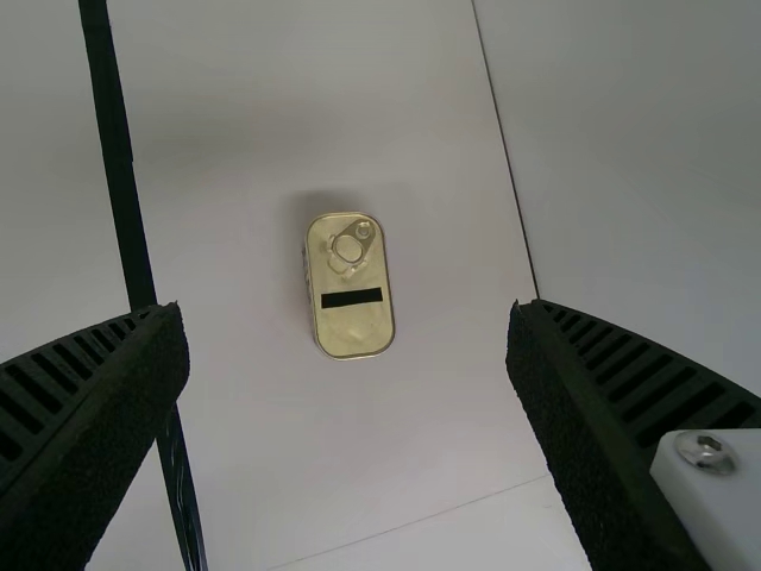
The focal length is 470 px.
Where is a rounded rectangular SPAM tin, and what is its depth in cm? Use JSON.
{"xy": [351, 321], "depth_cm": 32.3}
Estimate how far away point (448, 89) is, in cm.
40.9
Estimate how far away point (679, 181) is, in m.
0.266
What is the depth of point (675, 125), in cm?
26.1
